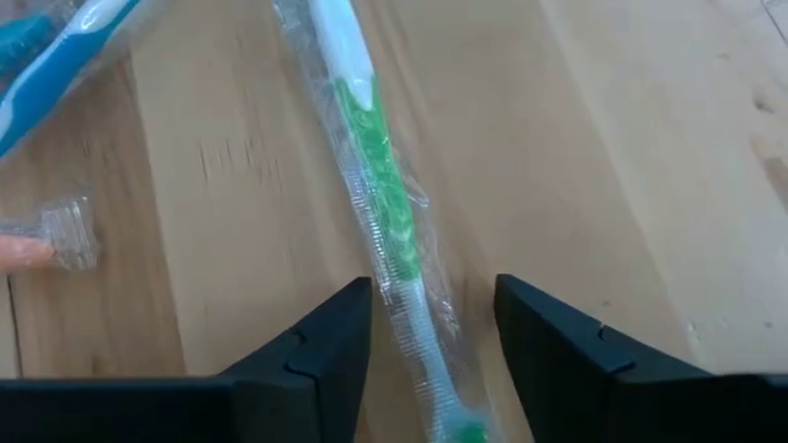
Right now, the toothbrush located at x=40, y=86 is 0.13 m from the gripper tips.
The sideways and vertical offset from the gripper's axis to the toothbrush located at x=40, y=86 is 0.11 m to the left and 0.05 m up.
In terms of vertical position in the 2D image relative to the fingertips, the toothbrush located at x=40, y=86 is further up.
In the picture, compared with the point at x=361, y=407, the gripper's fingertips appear higher.
